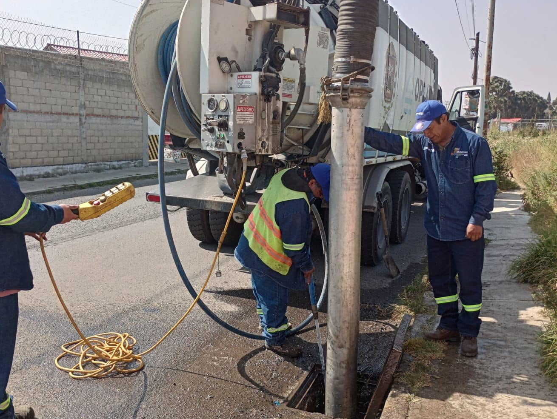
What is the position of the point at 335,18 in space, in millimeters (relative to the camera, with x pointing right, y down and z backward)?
(595, -2020, -5514)

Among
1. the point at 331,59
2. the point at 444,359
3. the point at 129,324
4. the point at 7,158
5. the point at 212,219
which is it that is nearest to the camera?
the point at 444,359

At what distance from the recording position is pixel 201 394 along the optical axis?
3.16m

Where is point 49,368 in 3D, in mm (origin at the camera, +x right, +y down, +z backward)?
(-1534, 1068, -3382)

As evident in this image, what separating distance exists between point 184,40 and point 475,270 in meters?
2.93

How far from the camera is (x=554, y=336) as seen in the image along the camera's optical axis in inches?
133

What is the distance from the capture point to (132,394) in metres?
3.12

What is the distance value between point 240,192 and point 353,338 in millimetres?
1755

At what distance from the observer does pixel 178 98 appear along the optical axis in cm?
464

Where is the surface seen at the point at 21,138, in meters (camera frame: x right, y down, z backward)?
(-5.88, -1.63, -11.60)

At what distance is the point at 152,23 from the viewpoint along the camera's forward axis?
16.2 feet

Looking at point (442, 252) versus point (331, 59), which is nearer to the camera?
point (442, 252)

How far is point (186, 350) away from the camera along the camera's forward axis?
3.75 metres

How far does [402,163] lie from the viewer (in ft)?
23.0

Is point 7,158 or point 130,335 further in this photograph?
point 7,158

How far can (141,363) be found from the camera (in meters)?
3.50

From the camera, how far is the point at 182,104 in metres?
4.64

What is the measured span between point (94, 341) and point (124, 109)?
1191 cm

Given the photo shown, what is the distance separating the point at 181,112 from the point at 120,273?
6.20ft

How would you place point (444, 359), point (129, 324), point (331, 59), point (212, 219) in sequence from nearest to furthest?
point (444, 359)
point (129, 324)
point (331, 59)
point (212, 219)

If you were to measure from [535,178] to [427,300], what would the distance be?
648 centimetres

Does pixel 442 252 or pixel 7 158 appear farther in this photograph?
pixel 7 158

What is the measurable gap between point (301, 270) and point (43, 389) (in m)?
1.85
